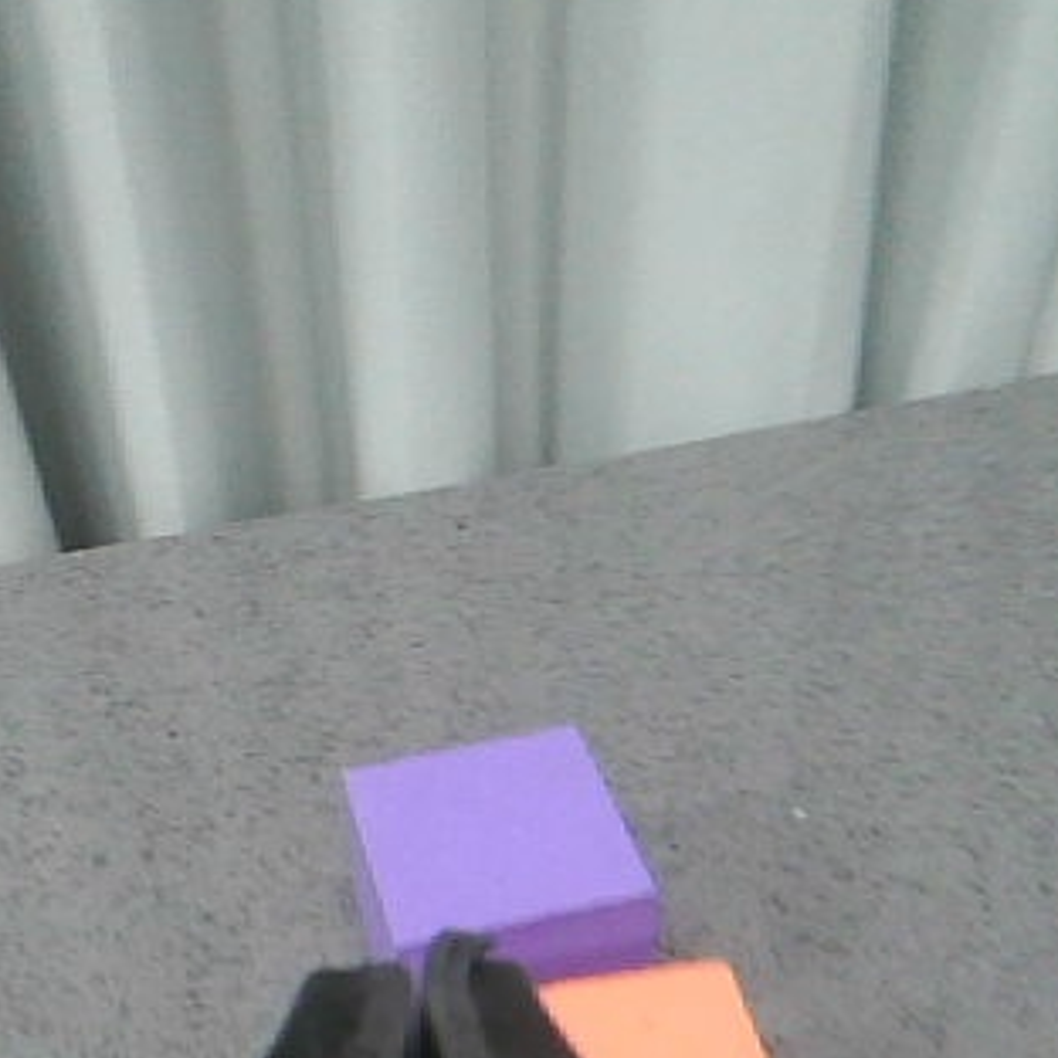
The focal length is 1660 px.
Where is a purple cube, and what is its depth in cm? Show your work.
Pixel: (496, 839)
Edges: (361, 890), (631, 841)
Size in the image = sqrt((631 - 361)^2 + (890 - 841)^2) = 274 px
Physical size: about 6.3 cm
Distance from the camera = focal length * physical size / size in the image = 1660 * 6.3 / 274 = 38.2 cm
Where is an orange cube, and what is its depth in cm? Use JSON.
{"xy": [662, 1035], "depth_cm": 33.7}
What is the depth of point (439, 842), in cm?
38.6
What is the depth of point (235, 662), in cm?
54.1
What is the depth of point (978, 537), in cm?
56.2
